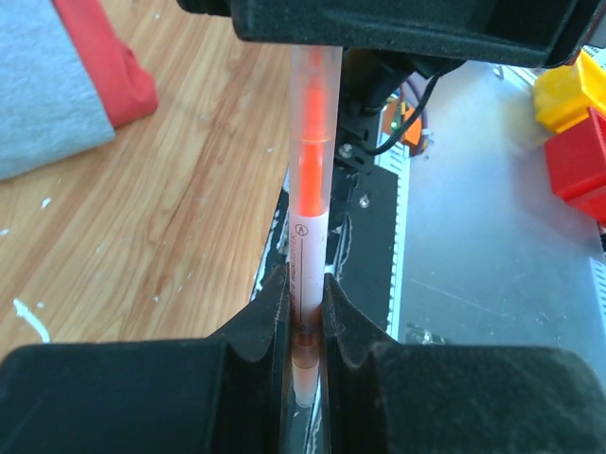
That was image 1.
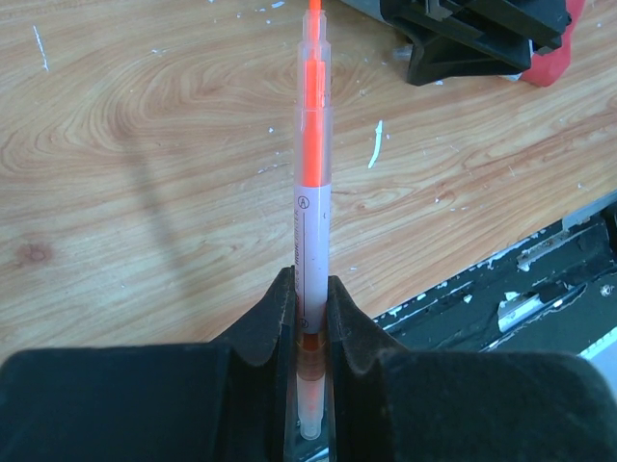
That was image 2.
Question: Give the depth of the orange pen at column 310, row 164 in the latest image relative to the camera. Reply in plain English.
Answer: The camera is separated from the orange pen at column 310, row 164 in the latest image by 9.3cm.

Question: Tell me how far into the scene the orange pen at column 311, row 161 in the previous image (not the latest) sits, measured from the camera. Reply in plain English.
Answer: Relative to the camera, the orange pen at column 311, row 161 in the previous image (not the latest) sits at a depth of 9.3cm.

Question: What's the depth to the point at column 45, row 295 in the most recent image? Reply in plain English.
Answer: The distance between the camera and the point at column 45, row 295 in the most recent image comes out to 19.1cm.

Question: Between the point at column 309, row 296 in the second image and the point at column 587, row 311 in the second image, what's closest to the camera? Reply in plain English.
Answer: Looking at the point at column 309, row 296 in the second image and the point at column 587, row 311 in the second image, the camera sits closer to the point at column 309, row 296 in the second image.

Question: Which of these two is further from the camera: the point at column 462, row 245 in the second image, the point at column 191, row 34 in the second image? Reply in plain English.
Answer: Depth comparison of the point at column 462, row 245 in the second image and the point at column 191, row 34 in the second image: the farther is the point at column 462, row 245 in the second image.

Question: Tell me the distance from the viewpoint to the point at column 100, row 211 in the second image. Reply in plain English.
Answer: Along the camera's viewing axis, the point at column 100, row 211 in the second image is 19.9cm out.

